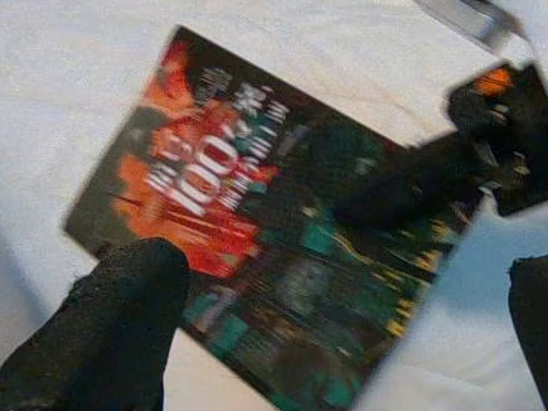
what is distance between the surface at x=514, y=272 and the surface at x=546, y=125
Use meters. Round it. ~0.11 meters
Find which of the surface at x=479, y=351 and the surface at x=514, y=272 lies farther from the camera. The surface at x=479, y=351 lies farther out.
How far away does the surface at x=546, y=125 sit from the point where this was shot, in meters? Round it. About 0.18 meters.
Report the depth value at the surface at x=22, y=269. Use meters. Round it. Close to 0.31 meters.
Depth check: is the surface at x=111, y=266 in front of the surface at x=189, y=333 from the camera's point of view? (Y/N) Y
